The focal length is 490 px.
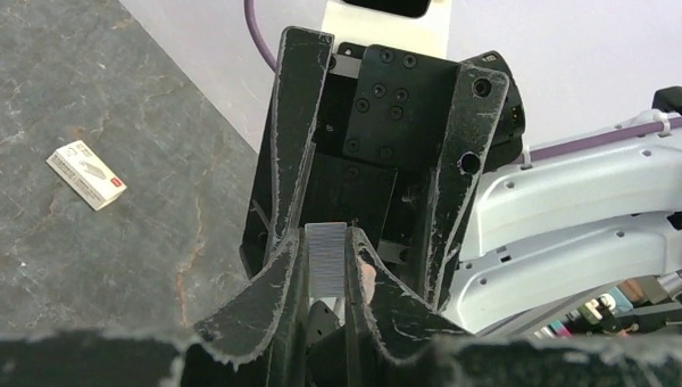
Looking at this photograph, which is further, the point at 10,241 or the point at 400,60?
the point at 10,241

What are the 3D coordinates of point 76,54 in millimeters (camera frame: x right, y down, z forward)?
(-271, -143, 492)

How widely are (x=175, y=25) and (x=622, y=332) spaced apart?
1.247 meters

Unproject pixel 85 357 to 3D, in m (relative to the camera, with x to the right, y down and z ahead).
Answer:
(-0.018, 0.011, 0.034)

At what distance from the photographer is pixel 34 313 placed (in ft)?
0.982

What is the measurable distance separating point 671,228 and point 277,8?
1.686ft

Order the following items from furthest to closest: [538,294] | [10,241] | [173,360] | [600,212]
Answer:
[538,294]
[600,212]
[10,241]
[173,360]

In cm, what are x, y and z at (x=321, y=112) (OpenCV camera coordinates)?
(-0.9, -3.6, 21.6)

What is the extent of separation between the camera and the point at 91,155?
1.301 feet

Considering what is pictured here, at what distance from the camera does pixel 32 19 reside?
0.469m

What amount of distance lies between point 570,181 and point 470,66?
174 millimetres

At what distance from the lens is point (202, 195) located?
51.7 centimetres

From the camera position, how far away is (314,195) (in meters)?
0.220

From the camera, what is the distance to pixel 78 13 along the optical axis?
0.540 metres

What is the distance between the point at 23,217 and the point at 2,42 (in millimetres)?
188

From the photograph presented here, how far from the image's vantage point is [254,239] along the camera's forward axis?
21.2 centimetres

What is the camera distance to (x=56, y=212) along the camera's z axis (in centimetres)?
35.7

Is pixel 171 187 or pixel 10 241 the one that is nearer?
pixel 10 241

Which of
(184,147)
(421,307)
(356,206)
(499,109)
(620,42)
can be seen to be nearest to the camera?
(421,307)

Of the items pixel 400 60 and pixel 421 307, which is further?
pixel 400 60

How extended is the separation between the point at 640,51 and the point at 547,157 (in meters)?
0.378

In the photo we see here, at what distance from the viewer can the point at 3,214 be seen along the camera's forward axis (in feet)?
1.054

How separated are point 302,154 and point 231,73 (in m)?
0.546
